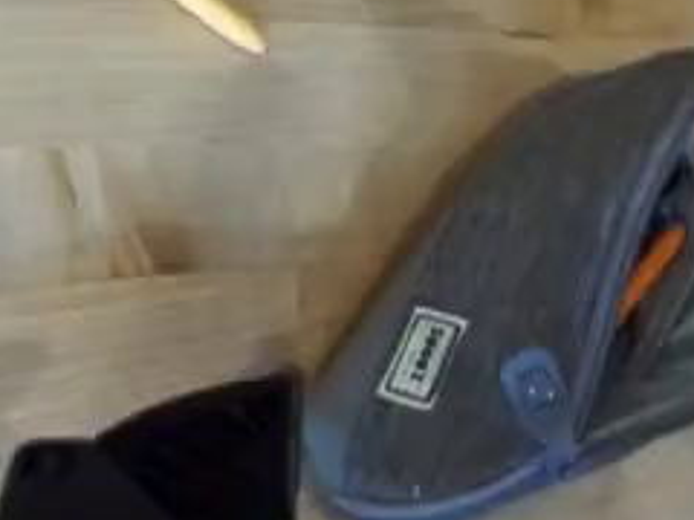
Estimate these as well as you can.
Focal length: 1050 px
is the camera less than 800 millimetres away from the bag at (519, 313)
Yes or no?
yes
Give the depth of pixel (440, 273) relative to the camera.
about 382 millimetres
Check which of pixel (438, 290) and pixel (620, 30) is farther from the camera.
pixel (620, 30)
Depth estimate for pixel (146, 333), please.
about 364 millimetres
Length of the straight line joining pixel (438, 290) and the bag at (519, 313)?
about 32 millimetres
